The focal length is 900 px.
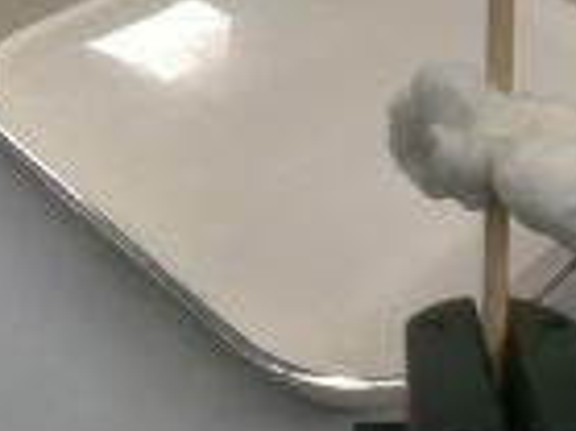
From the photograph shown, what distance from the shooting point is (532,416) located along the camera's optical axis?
0.253ft

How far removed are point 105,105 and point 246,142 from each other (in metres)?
0.03

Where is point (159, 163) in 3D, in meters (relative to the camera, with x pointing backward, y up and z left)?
(-0.198, 0.010, 0.026)

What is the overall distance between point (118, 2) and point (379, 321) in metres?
0.12

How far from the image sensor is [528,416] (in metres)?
0.08

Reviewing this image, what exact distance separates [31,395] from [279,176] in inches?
2.67

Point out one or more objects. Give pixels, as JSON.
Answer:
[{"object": "skewer", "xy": [499, 76]}]

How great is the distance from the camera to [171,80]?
0.22m

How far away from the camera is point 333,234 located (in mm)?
184

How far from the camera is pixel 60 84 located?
216mm

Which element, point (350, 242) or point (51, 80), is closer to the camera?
point (350, 242)

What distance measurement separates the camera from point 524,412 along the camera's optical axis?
8.1cm

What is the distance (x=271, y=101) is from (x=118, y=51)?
4.0 cm

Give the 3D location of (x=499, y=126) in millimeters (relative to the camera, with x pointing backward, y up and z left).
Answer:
(-74, 7, -17)

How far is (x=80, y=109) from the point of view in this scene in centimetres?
21.0

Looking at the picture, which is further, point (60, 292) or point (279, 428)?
point (60, 292)

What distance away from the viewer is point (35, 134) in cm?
20.4
